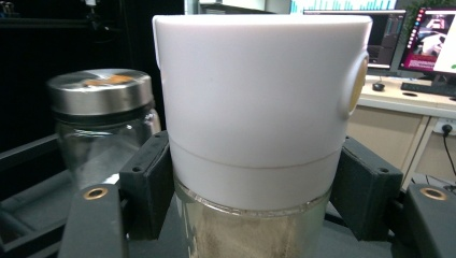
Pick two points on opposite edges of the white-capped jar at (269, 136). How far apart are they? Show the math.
True span ≈ 5.2 cm
Edges: (169, 136), (344, 136)
Apparent span = 344 - 169 = 175 px
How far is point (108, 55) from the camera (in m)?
1.340
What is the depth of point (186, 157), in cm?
6.8
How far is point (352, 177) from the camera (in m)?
0.080
